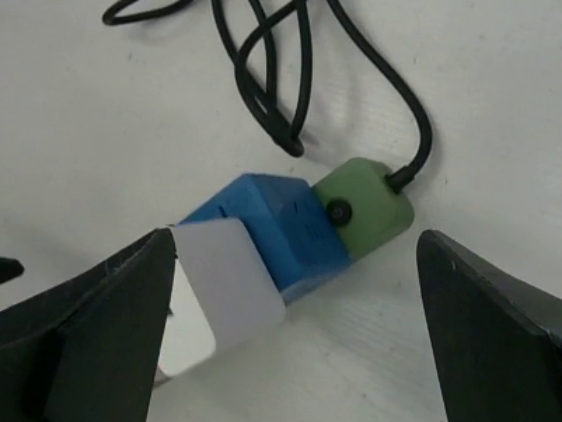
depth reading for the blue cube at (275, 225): 26.2 cm
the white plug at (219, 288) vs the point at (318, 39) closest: the white plug at (219, 288)
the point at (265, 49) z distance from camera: 37.3 cm
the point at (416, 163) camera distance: 30.5 cm
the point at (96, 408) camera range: 9.8 cm
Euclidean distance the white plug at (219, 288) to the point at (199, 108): 21.6 cm
